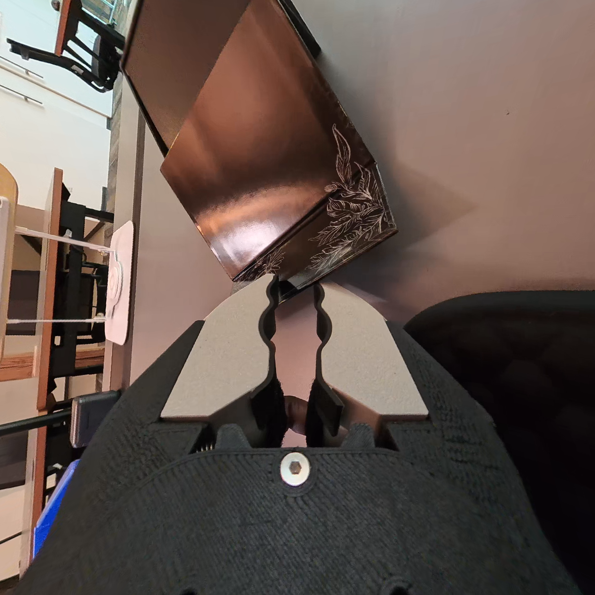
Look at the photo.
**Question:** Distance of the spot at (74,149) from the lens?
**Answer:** The spot at (74,149) sits about 362.7 centimeters away.

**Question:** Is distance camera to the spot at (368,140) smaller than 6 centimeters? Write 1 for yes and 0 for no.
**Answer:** 0

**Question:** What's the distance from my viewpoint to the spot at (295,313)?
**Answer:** 17.4 centimeters or so.

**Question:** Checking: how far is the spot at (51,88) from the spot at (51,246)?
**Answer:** Looks like 404.7 centimeters.

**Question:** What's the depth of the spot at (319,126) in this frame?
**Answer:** I'd say 11.5 centimeters.

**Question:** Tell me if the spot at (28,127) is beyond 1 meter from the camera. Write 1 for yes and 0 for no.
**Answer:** 1

